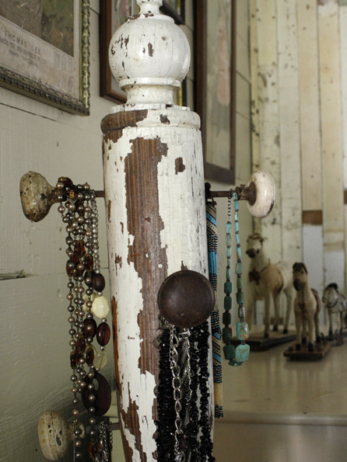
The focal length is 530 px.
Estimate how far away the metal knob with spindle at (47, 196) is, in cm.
52.7
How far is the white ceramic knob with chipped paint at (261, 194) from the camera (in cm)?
56.5
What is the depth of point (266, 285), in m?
1.61
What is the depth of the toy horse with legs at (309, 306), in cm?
140.7
